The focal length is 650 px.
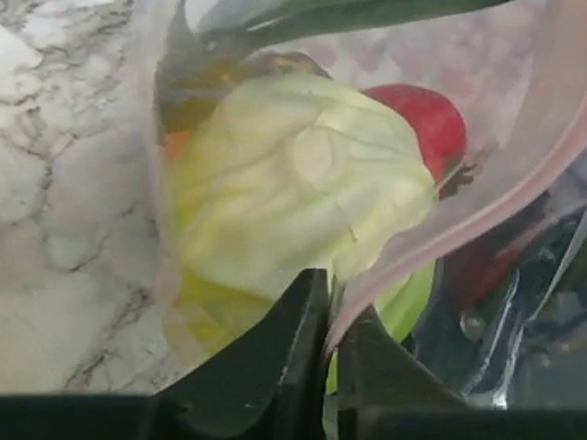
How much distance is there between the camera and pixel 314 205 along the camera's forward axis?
18.3cm

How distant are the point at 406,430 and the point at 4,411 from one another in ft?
0.071

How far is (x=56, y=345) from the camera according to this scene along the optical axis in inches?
13.42

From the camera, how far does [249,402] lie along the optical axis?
79 millimetres

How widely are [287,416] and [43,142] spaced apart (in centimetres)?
31.0

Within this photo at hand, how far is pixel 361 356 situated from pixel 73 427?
2.52 inches

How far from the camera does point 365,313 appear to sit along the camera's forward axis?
0.116m

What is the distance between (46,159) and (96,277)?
6.7 cm

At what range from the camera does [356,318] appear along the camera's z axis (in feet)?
0.369

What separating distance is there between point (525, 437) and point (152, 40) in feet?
1.262

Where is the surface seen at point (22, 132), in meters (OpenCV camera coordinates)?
(-0.139, -0.045, 0.345)

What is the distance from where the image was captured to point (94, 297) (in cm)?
35.5

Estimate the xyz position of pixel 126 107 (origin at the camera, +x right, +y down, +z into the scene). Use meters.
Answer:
(-0.095, -0.065, 0.381)

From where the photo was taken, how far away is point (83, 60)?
369mm

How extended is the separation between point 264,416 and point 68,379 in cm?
29.9

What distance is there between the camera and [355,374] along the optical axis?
88mm

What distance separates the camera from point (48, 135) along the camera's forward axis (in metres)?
0.352

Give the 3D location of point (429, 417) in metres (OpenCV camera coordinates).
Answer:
(0.007, 0.010, 0.033)
